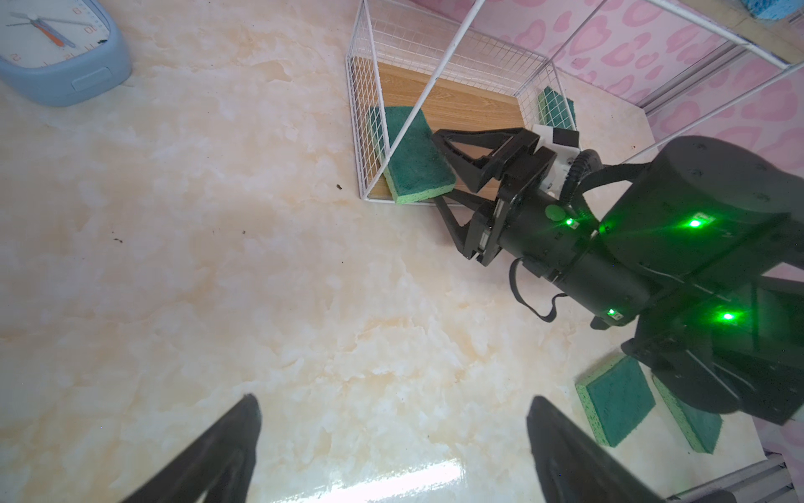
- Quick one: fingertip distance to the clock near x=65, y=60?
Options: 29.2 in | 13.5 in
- 13.5 in
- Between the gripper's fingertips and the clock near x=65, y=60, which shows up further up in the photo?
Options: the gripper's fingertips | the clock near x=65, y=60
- the clock near x=65, y=60
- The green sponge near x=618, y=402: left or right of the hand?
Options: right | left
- right
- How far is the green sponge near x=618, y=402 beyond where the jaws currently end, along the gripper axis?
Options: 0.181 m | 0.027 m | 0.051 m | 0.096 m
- 0.181 m
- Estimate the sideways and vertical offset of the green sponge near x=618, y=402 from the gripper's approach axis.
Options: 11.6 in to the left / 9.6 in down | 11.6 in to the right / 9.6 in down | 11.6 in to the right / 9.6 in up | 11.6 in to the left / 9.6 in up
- 11.6 in to the right / 9.6 in down
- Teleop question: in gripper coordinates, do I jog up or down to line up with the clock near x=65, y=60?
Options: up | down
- up
